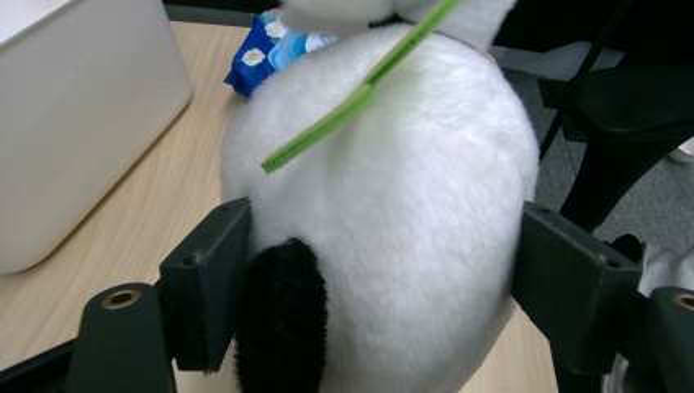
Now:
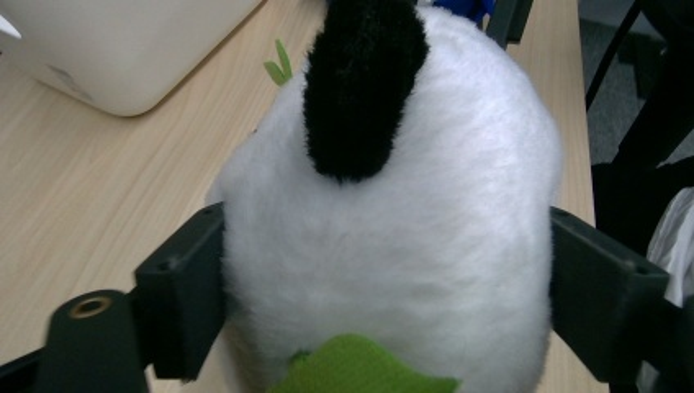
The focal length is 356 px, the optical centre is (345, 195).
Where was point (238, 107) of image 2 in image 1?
[153, 244]
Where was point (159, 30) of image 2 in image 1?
[47, 177]
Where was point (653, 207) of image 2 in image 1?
hidden
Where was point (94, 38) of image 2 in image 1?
out of view
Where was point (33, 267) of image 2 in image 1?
out of view
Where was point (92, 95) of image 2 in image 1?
out of view
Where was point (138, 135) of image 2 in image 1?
[27, 294]
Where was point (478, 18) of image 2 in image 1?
hidden
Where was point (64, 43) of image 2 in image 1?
out of view
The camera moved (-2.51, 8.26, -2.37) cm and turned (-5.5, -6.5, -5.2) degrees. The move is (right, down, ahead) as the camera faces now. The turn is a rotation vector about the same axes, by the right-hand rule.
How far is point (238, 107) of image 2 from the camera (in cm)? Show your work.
Match in image 1: (153, 244)
Lens distortion: small
Without the rotation = (153, 244) rotated by (5.5, 6.5, 5.2) degrees = (201, 193)
Shift in y = 193 − 107 = 86 px
Pixels from centre = 193 − 195 = -2 px
Depth = (focal length × move down − pixels from centre × move ahead) ÷ shift = (356 × 8.26 − (-2) × (-2.37)) ÷ 86 = (2940.56 − 4.74) ÷ 86 = 2935.82 ÷ 86 = 34.1 cm
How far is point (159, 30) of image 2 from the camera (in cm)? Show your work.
Match in image 1: (47, 177)
Lens distortion: small
Without the rotation = (47, 177) rotated by (5.5, 6.5, 5.2) degrees = (111, 122)
Shift in y = 122 − 30 = 92 px
Pixels from centre = 122 − 195 = -73 px
Depth = (focal length × move down − pixels from centre × move ahead) ÷ shift = (356 × 8.26 − (-73) × (-2.37)) ÷ 92 = (2940.56 − 173.01) ÷ 92 = 2767.55 ÷ 92 = 30.1 cm
